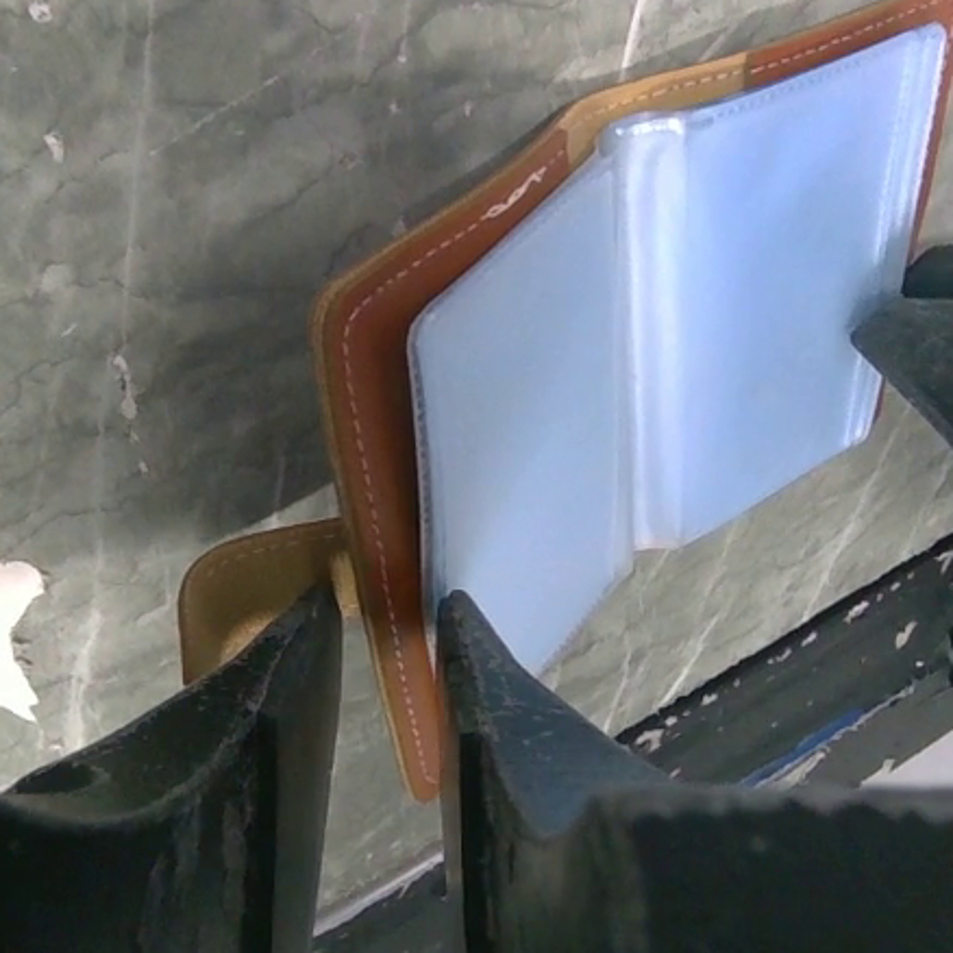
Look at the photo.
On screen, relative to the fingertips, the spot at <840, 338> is higher.
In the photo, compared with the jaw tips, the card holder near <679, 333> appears higher.
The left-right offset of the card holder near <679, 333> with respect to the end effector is 0.053 metres to the right.
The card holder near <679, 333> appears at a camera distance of 0.174 metres.
